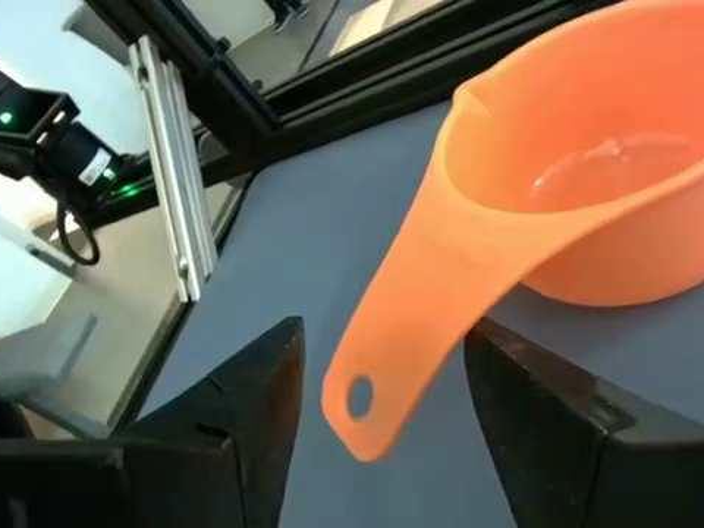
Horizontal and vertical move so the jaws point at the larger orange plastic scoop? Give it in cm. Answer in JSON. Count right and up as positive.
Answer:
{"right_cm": 9.1, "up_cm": 4.0}
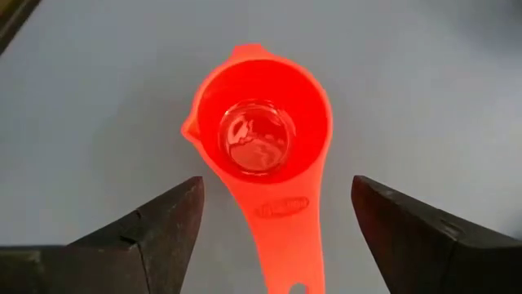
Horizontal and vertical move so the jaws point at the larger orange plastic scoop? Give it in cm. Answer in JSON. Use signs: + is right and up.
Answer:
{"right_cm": -1.1, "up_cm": 0.4}
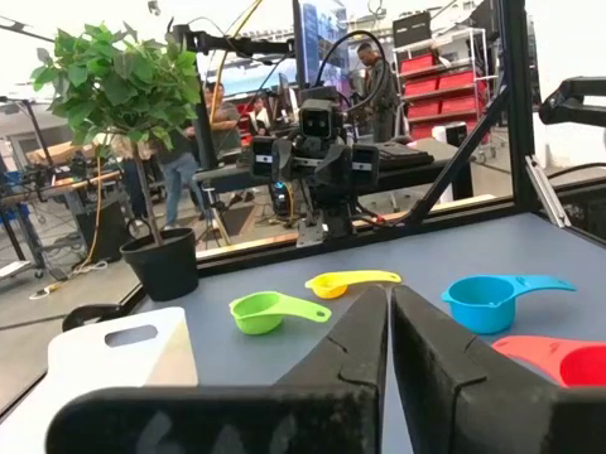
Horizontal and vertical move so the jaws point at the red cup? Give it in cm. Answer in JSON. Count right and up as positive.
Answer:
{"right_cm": 16.5, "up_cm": -14.5}
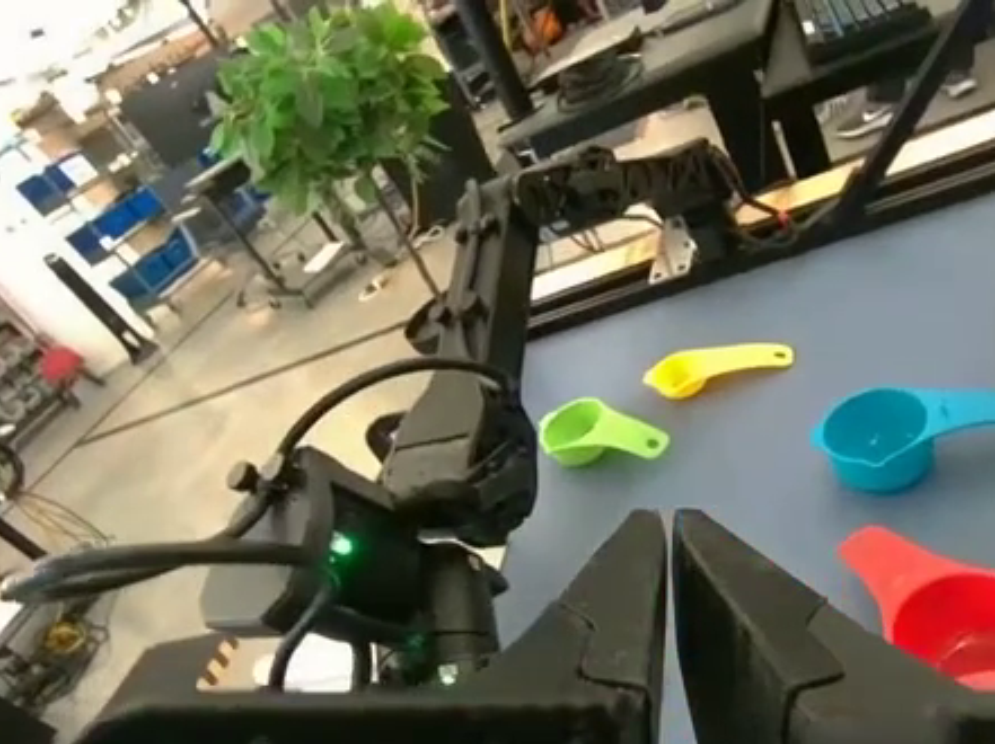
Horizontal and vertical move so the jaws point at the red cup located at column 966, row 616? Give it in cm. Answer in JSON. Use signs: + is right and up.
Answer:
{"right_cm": 17.9, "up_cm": -17.3}
